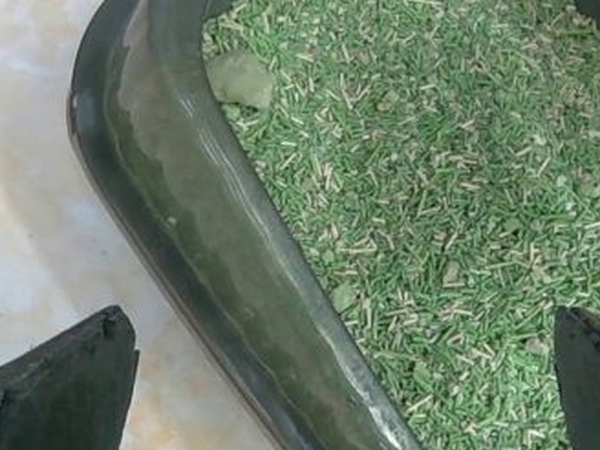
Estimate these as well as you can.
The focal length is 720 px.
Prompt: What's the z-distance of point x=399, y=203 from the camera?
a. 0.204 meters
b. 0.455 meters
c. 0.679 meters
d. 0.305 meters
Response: d

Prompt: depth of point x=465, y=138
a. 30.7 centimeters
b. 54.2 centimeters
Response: a

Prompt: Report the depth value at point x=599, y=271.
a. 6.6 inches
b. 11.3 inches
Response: b

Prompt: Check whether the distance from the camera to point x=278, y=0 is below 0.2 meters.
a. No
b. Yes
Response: a

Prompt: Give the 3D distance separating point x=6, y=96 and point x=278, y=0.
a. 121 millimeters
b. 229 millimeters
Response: a

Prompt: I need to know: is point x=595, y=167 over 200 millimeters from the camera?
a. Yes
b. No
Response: a

